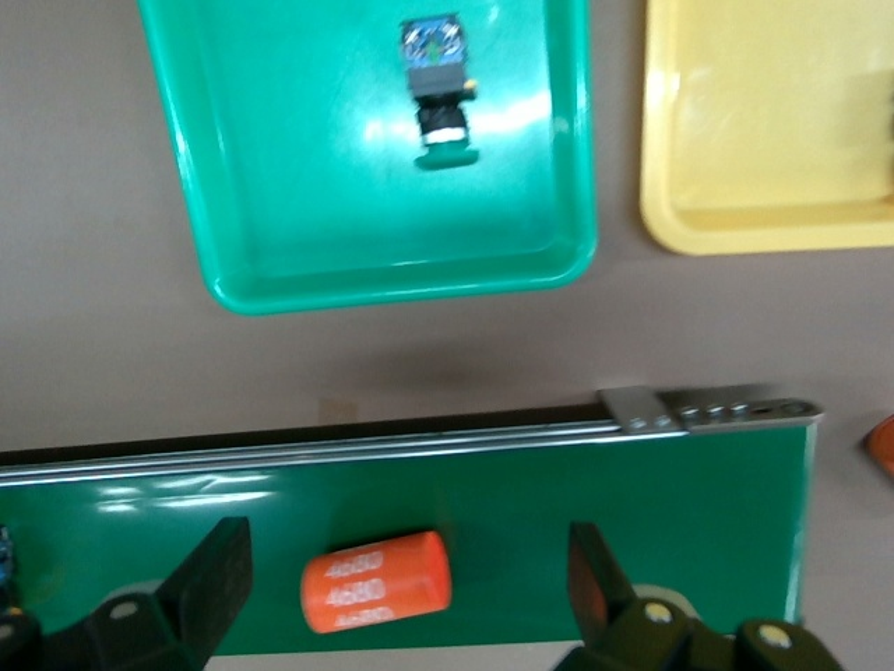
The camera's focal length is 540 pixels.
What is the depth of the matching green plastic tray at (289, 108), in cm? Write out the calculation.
True span: about 25.1 cm
Opposite edges: (177, 158), (591, 141)
Span in pixels = sqrt((591 - 177)^2 + (158 - 141)^2) = 414 px
Depth = focal length * true span / span in pixels = 540 * 25.1 / 414 = 32.7 cm
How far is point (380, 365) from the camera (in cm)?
38.8
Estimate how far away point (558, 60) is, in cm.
31.5
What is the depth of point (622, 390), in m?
0.378
